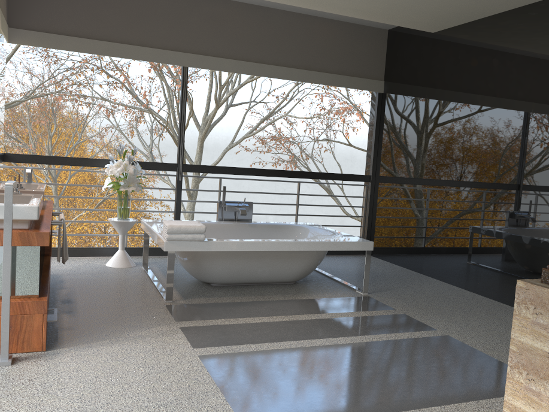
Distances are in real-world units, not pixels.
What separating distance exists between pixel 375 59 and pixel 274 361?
4848 millimetres

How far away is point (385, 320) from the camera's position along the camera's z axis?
4219 millimetres

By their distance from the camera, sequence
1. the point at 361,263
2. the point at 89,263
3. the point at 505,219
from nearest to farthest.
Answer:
the point at 505,219 < the point at 89,263 < the point at 361,263

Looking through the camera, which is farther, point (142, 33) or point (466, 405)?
point (142, 33)

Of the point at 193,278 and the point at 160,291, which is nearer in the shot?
the point at 160,291

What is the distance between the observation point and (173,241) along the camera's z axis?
427cm

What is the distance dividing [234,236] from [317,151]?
3.41m

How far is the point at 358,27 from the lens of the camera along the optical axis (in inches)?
266

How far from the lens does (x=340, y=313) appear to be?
14.2ft

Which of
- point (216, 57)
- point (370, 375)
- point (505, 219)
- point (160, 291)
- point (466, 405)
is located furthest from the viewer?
point (216, 57)

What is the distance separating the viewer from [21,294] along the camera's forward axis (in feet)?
10.2

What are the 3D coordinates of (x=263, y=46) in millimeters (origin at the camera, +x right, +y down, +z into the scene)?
(-128, -1904, 6332)

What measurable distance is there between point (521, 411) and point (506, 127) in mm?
3159

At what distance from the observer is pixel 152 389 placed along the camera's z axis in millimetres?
2728

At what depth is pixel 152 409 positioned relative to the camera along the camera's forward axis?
2520 mm

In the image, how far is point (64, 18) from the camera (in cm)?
551

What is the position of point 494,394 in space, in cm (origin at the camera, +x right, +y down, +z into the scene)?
(122, 105, 293)

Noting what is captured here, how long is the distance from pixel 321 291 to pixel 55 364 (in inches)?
104

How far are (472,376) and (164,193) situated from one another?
5.34 metres

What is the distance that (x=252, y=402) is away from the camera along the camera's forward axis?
2653 millimetres

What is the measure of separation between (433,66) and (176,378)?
470 cm

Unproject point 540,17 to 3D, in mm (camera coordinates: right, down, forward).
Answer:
(2378, -1686, 4696)

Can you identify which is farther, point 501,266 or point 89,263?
point 89,263
